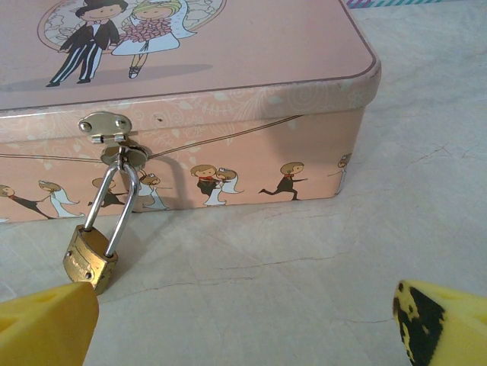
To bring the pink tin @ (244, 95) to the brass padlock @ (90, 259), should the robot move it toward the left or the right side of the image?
left
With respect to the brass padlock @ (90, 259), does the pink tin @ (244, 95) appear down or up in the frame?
up
